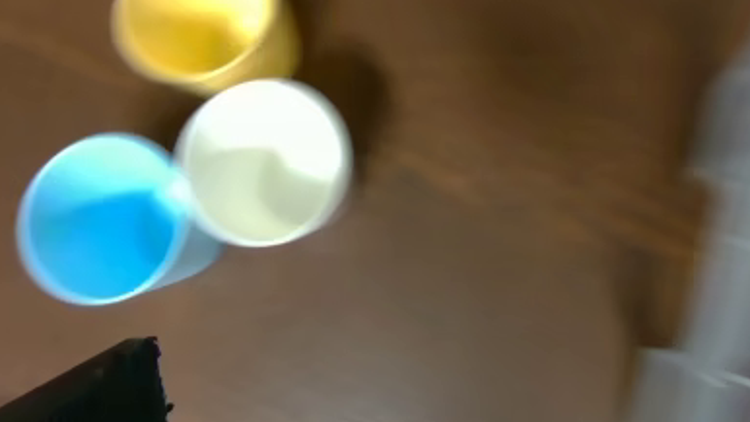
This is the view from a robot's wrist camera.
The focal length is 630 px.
(1) Which edge of the blue cup located at 115,242, right or left as the camera sees it, should a person grab to hold it at the end farthest from the gripper? Format: JSON
Solution: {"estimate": "left"}
(2) If the left half of the photo were blacked out, could you still see the blue cup located at 115,242? Format: JSON
Solution: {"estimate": "no"}
